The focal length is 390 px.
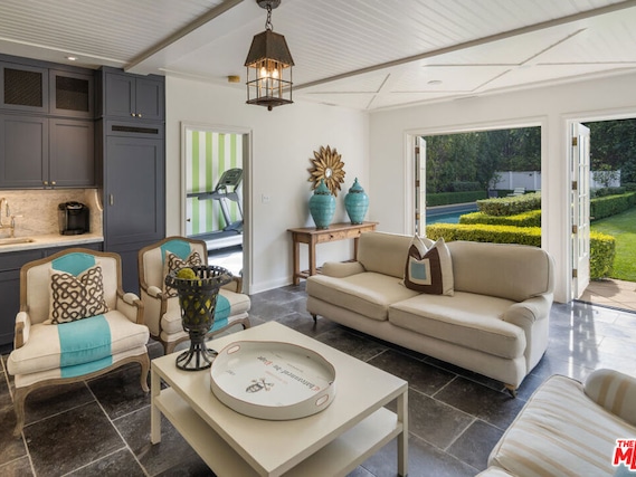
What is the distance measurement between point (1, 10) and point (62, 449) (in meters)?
2.79

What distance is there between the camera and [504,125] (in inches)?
206

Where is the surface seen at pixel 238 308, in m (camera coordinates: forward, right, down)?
(3.39, -0.69, 0.61)

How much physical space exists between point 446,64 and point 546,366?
284 centimetres

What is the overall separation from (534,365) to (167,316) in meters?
2.83

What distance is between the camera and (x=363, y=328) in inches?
140

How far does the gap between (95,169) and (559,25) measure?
167 inches

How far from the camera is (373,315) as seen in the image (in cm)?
340

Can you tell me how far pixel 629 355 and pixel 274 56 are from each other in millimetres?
3658

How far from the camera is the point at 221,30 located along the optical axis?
2787 millimetres

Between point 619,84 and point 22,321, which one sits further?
point 619,84

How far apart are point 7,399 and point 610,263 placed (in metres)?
7.27

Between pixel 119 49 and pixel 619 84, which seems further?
pixel 619 84

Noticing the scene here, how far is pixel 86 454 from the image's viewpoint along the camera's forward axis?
2108mm

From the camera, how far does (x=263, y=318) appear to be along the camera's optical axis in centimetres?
428

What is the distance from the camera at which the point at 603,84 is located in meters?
4.41

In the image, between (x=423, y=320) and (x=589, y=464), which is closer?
(x=589, y=464)

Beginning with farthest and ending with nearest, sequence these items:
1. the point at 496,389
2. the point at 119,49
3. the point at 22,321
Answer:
the point at 119,49 → the point at 496,389 → the point at 22,321

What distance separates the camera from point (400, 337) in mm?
3254

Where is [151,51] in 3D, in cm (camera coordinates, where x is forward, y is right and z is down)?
(333, -143, -160)

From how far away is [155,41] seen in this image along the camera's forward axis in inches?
124

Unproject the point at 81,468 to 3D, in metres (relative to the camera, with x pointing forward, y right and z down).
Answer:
(2.00, -1.22, 1.19)

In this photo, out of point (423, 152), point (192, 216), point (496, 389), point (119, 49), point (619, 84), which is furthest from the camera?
point (192, 216)
